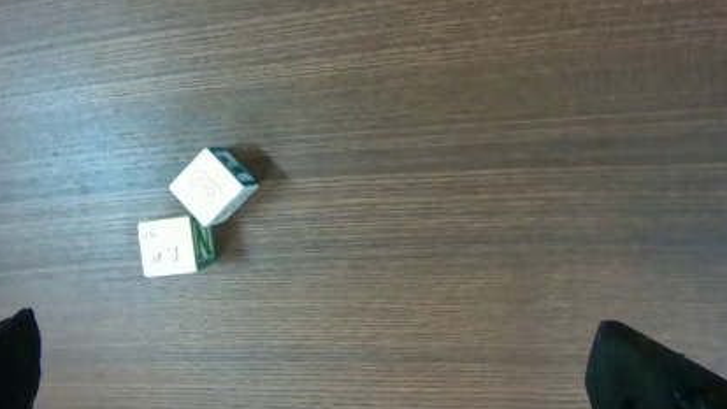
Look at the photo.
> The green-and-white cube seen at (x=176, y=243), left or right of the fingertips, and how much? A rough figure will do.
7 cm left.
> Please tell me the depth of the green-and-white cube seen at (x=176, y=243) as seen from the camera. A rough figure will do.
Roughly 30 cm.
